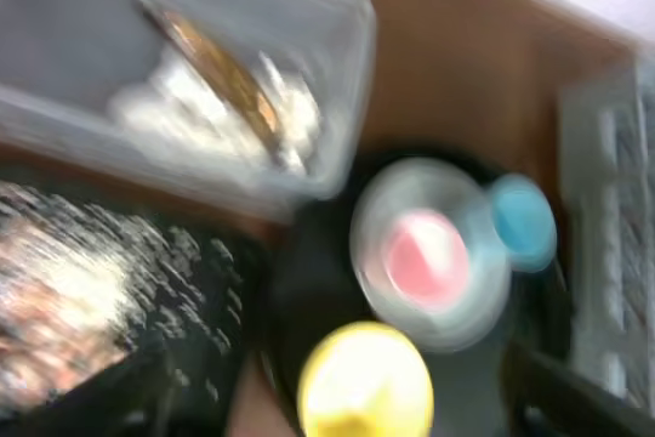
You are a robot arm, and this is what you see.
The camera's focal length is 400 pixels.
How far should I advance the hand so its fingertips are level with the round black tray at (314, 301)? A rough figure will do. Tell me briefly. About 0.24m, forward only.
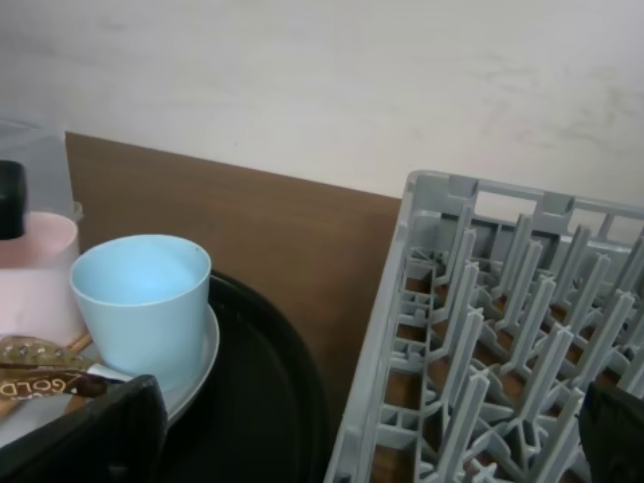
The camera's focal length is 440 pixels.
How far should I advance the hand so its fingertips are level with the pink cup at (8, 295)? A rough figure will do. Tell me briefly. About 0.14m, forward only.
